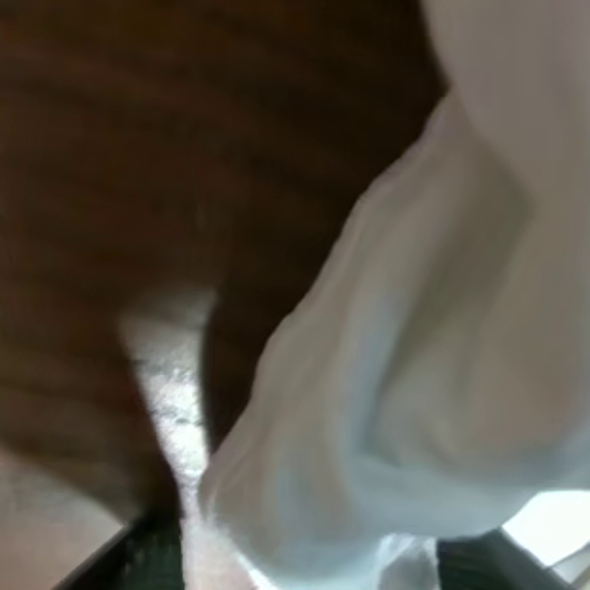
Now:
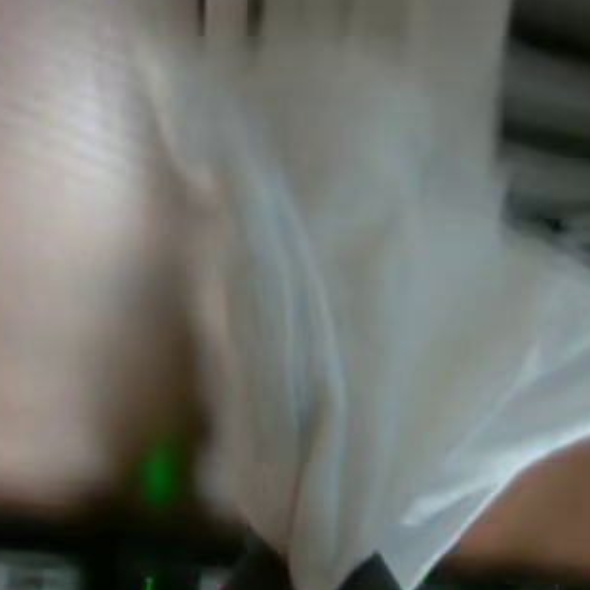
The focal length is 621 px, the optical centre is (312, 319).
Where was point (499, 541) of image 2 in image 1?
out of view
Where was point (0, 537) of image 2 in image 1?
out of view
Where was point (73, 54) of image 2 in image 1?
out of view
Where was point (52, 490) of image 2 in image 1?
out of view
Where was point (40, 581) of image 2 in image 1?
out of view
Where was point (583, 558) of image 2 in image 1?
out of view
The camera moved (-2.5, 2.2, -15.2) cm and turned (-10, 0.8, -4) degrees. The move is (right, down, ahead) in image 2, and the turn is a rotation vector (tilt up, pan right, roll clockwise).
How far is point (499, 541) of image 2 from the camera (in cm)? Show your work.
In image 1: out of view, so can't triangulate
Depth: about 42.0 cm
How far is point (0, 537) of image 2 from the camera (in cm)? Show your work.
In image 1: out of view, so can't triangulate
Depth: about 32.0 cm
